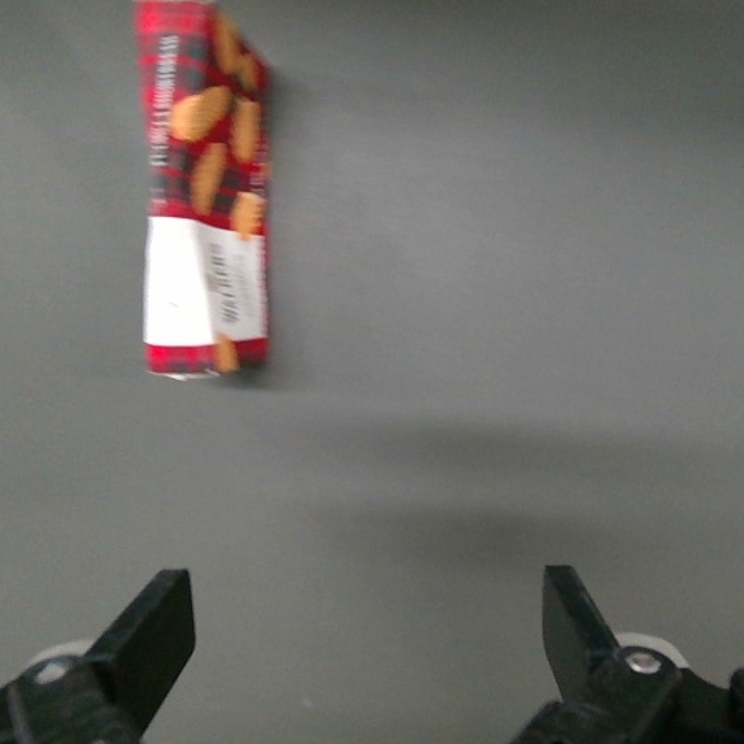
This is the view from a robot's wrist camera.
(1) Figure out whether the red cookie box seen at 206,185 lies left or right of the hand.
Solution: Left
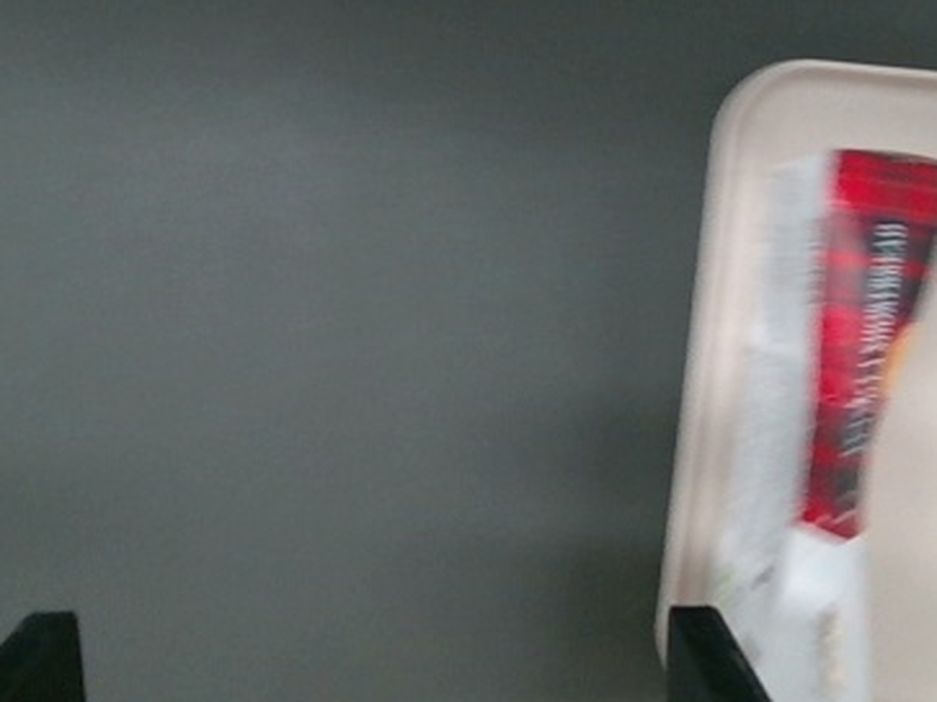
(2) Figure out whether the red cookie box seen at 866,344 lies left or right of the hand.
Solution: Right
